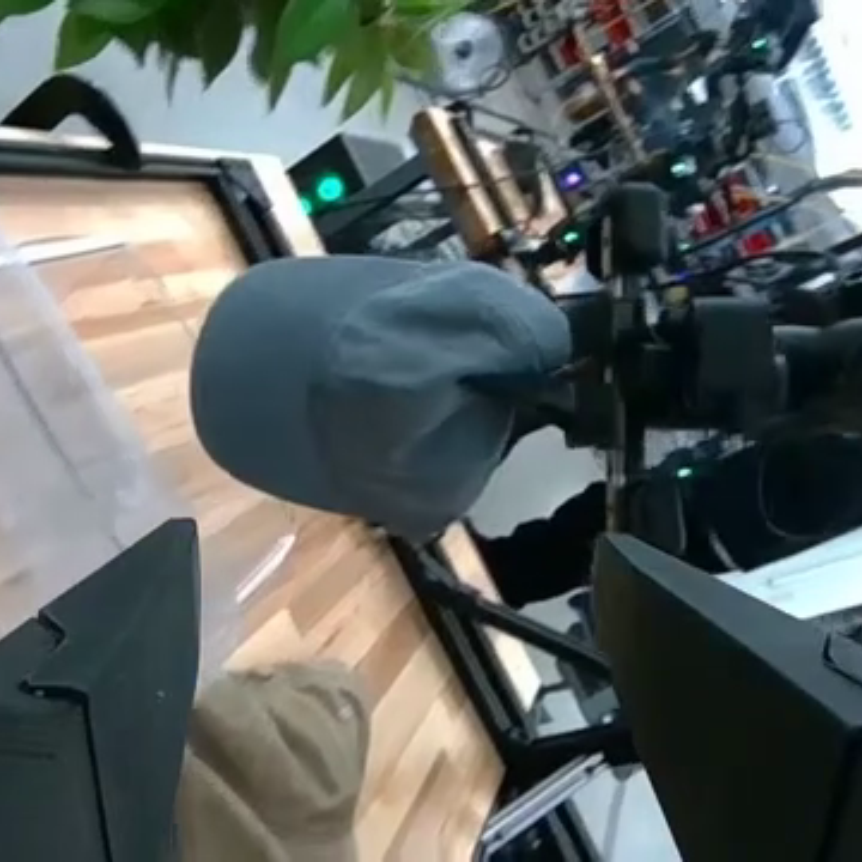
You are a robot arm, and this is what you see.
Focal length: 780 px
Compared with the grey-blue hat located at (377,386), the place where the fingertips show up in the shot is lower.
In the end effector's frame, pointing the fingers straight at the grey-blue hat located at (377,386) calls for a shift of 1 cm to the left and 5 cm down.
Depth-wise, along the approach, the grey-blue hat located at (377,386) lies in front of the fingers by 27 cm.
